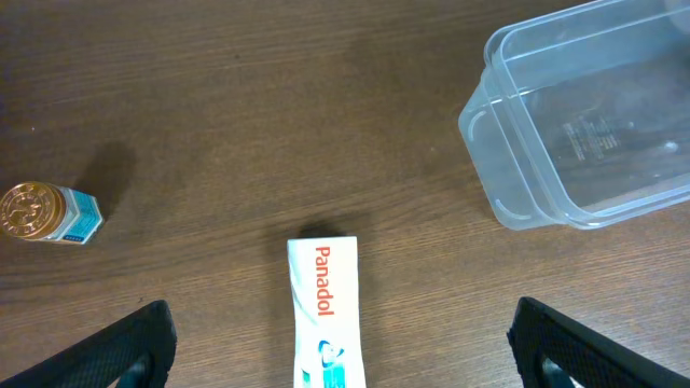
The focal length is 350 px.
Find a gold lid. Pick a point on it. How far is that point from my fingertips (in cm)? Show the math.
Where the fingertips would meet: at (343, 318), depth ≈ 9.5 cm
Gold lid: at (32, 204), depth ≈ 23.1 cm
Forward = object depth - fingertip depth = 23.1 - 9.5 = 13.6 cm
Right of the fingertips ≈ -20.8 cm
Down from the fingertips ≈ -2.7 cm
Total distance = sqrt(forward^2 + right^2 + down^2) = sqrt(13.6^2 + (-20.8)^2 + (-2.7)^2) = 25.0 cm
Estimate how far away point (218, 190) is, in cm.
28.9
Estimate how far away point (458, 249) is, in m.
0.281
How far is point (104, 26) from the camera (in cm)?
32.6
